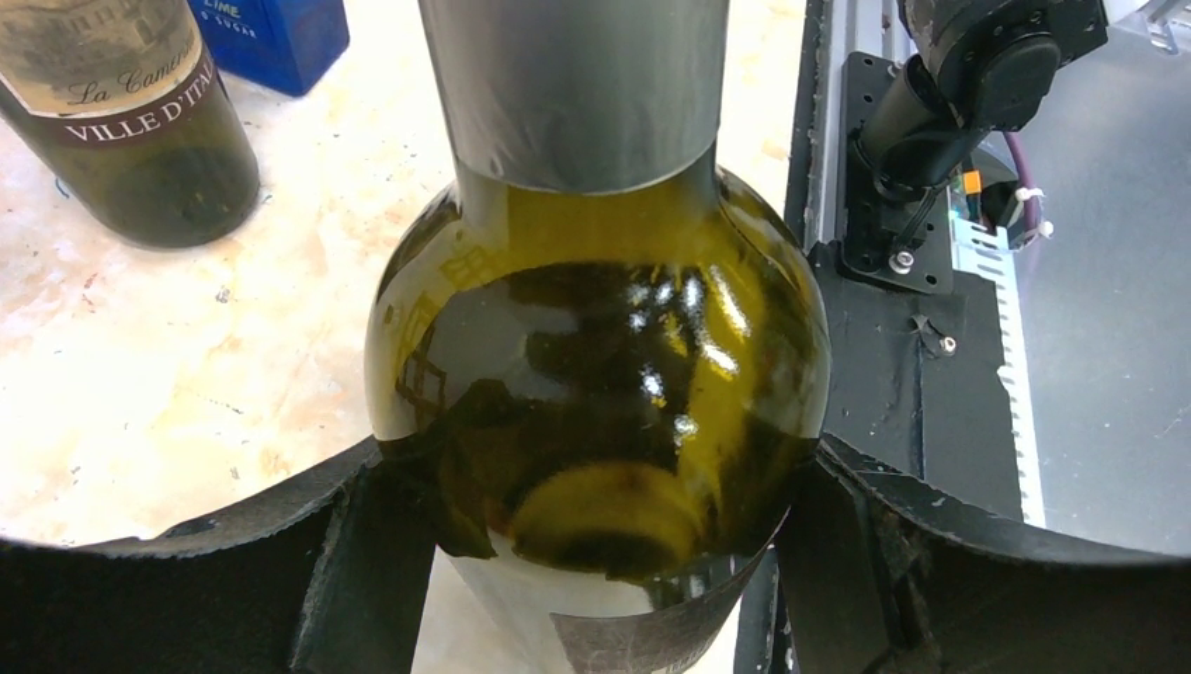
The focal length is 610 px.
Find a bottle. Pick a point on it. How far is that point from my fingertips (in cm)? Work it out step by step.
Where the fingertips would meet: at (605, 416), depth: about 14.9 cm
Bottle: at (597, 357), depth: about 7.7 cm
Forward = object depth - fingertip depth = 7.7 - 14.9 = -7.2 cm
Right of the fingertips: about -0.1 cm
Down from the fingertips: about -1.7 cm
Total distance = sqrt(forward^2 + right^2 + down^2) = sqrt((-7.2)^2 + (-0.1)^2 + (-1.7)^2) = 7.4 cm
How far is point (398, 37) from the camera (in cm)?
37.5
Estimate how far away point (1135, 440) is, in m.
0.331
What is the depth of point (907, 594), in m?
0.074
